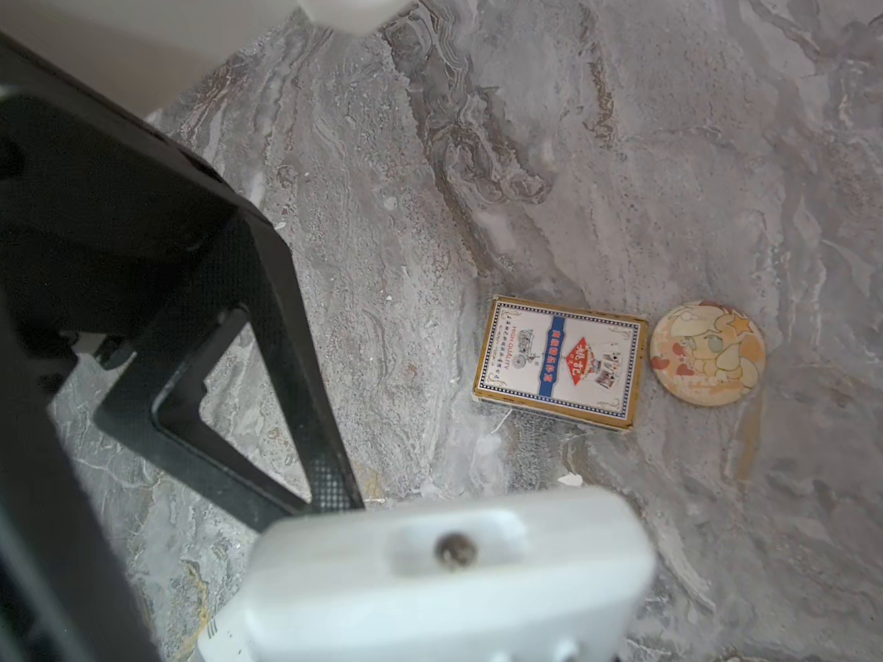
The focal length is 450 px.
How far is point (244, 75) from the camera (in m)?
0.393
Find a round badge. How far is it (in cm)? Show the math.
Pixel: (705, 346)
Edge pixels: (691, 402), (723, 306)
Span in pixels = sqrt((723 - 691)**2 + (402 - 306)**2) = 101 px
Actual span ~ 5.5 cm
Depth = focal length * actual span / span in pixels = 450 * 5.5 / 101 = 24.5 cm
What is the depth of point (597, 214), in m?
0.294
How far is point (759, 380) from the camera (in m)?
0.250
